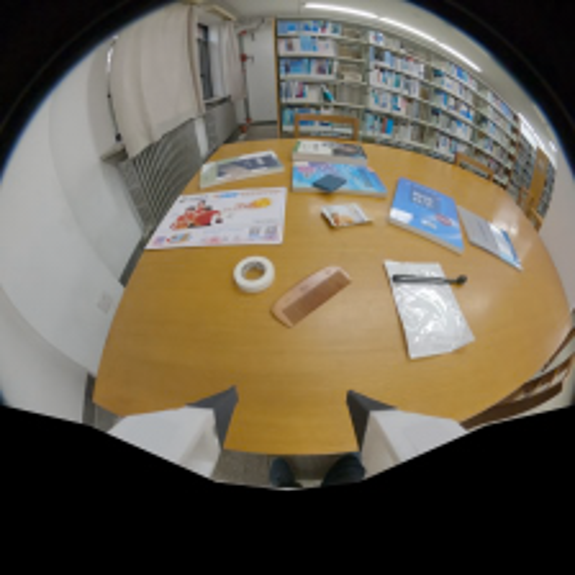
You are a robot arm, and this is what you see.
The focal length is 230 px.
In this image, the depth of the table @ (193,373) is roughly 27.8 centimetres.
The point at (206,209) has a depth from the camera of 51.2 centimetres.
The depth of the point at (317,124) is 196.7 centimetres.
